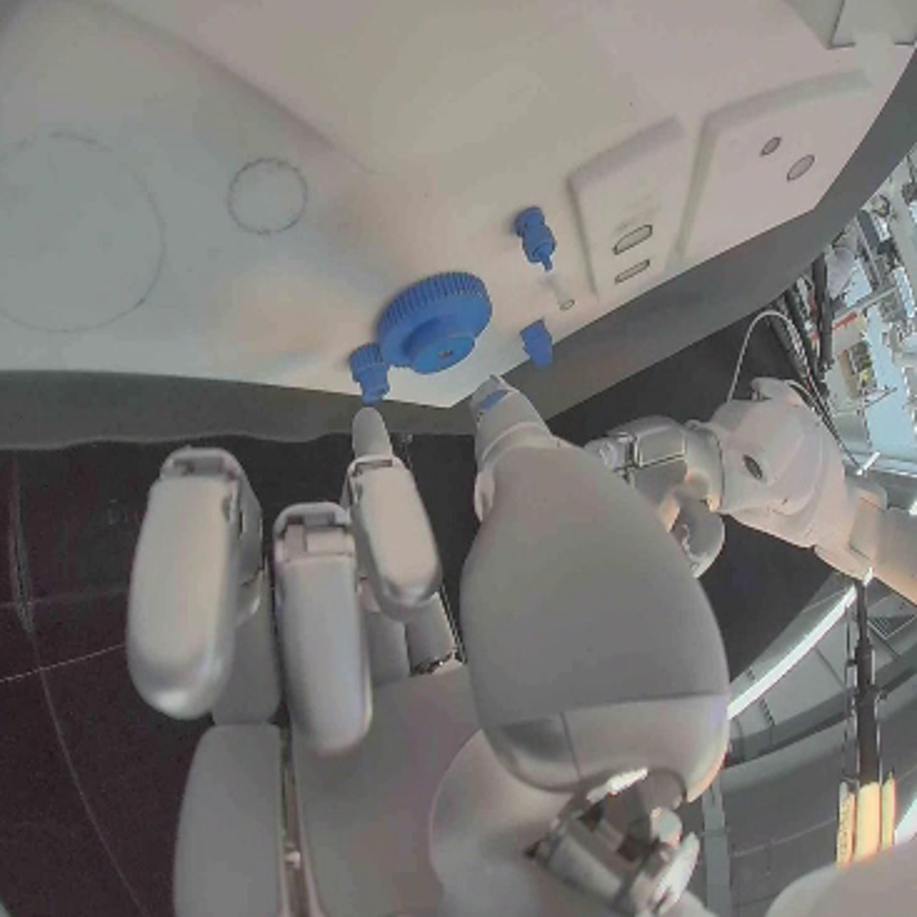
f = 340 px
Estimate how far from the lens the blue gear located at (433, 323) is. Give it in cm. A rough figure will do.
=> 15
What would you say the width of the blue gear located at (433, 323) is in cm? A rough figure will do.
=> 6
